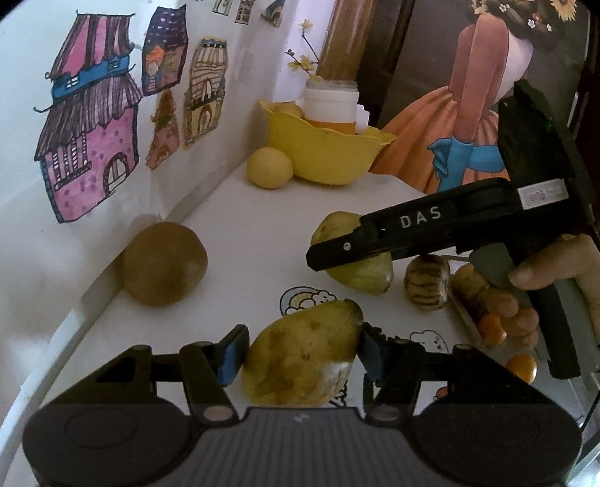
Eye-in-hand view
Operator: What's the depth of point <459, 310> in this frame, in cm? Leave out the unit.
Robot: 24.8
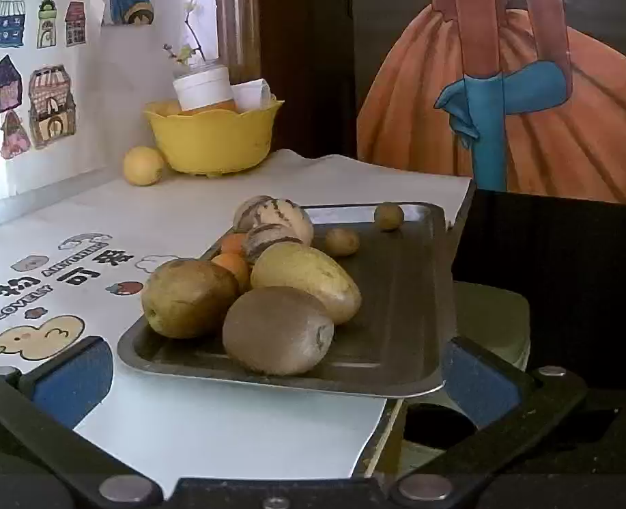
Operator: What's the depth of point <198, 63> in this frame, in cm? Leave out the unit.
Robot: 72.7
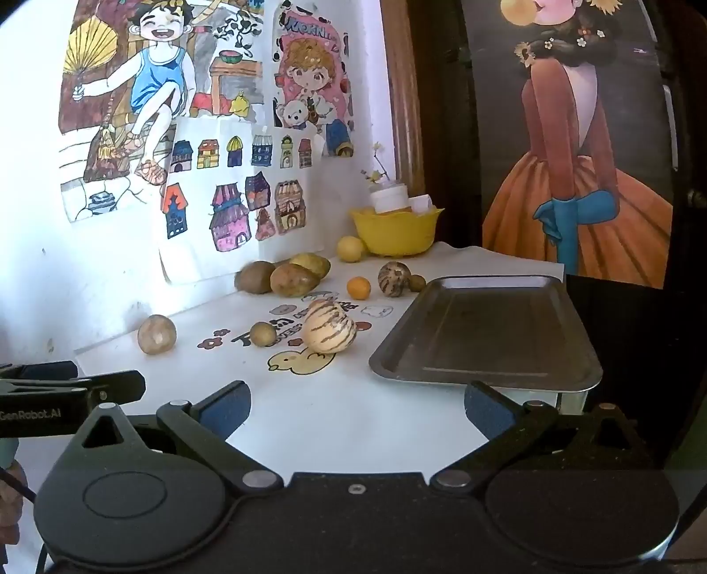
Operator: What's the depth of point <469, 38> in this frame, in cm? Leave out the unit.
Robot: 71.0
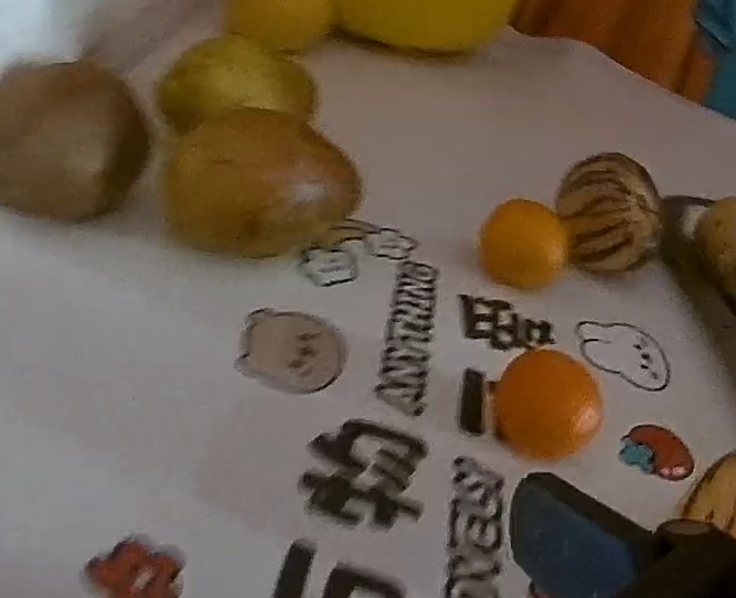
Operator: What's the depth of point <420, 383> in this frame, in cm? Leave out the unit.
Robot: 25.8
